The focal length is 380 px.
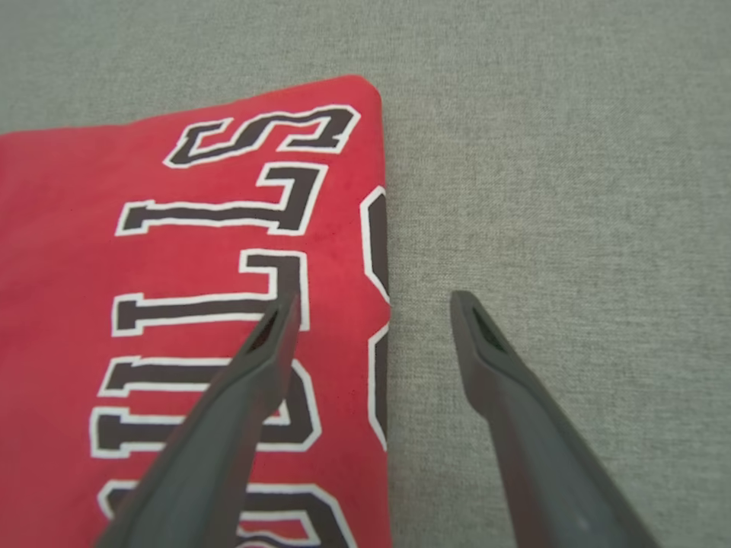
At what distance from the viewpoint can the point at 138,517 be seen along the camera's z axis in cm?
5.2

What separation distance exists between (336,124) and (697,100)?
155 mm

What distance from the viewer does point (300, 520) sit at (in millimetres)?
99

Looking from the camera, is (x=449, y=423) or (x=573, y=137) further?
(x=573, y=137)

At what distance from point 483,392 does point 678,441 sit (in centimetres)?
8.6

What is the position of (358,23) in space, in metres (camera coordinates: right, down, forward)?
(-0.004, -0.132, 0.195)

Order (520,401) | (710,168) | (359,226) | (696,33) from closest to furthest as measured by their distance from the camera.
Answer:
(520,401)
(359,226)
(710,168)
(696,33)

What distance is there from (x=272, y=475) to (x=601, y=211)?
14.6cm

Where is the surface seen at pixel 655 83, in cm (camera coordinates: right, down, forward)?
(12.7, -8.4, 16.2)

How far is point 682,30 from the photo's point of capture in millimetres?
172

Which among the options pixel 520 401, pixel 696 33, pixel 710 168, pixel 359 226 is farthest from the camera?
pixel 696 33

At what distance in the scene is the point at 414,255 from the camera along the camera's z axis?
0.145 m

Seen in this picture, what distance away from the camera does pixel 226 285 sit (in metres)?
0.114

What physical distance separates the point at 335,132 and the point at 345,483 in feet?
0.373

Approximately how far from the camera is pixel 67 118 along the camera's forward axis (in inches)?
7.72

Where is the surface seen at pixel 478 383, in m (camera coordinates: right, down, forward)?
(0.026, 0.025, 0.086)

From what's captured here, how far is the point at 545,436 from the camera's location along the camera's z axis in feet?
0.221

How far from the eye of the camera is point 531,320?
134 mm

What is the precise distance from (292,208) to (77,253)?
7.5 centimetres

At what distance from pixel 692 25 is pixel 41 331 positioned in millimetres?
303

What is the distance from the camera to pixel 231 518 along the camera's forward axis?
0.208 feet

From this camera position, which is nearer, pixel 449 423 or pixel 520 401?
pixel 520 401

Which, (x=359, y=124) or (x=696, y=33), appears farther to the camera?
(x=696, y=33)
